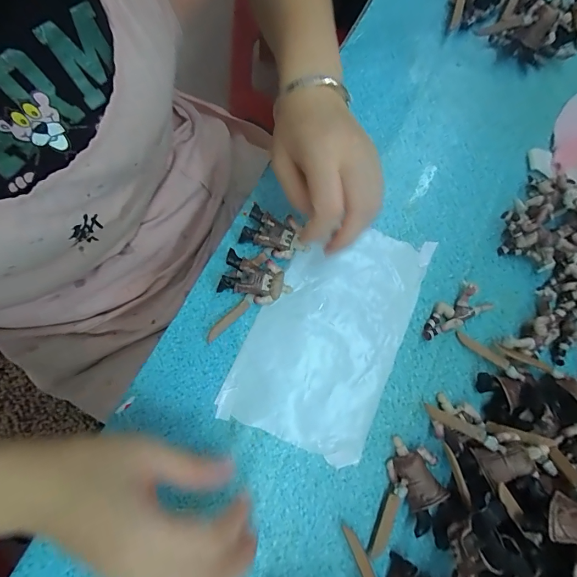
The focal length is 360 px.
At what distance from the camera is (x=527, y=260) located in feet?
1.073

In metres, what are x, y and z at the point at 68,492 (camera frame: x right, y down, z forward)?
(-0.116, 0.108, 0.191)

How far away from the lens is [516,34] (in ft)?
1.243

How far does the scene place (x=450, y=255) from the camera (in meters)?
0.331

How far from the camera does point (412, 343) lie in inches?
12.09

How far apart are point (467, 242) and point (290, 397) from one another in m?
0.217

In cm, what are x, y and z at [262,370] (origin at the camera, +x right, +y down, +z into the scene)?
(-2.1, 6.7, 29.5)

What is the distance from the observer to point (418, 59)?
387mm

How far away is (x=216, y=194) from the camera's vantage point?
0.438 m

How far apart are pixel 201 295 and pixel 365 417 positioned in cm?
16.9

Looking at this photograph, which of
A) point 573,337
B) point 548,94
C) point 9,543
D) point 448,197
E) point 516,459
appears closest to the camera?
point 516,459

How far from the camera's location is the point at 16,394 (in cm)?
89.2

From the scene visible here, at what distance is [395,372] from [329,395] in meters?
0.059

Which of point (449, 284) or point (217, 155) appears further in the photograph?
point (217, 155)

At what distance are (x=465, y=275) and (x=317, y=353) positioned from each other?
0.154 meters

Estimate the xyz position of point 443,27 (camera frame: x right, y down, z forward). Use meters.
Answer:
(0.173, -0.292, 0.403)

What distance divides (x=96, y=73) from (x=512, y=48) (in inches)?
16.43

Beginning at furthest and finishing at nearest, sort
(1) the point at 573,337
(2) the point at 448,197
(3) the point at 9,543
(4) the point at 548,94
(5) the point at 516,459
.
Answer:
(3) the point at 9,543
(4) the point at 548,94
(2) the point at 448,197
(1) the point at 573,337
(5) the point at 516,459

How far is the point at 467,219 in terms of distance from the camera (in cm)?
34.3

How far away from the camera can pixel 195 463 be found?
0.714 feet

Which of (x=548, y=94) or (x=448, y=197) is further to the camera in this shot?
(x=548, y=94)

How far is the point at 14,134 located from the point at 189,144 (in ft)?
0.719

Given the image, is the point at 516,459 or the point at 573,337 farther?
the point at 573,337
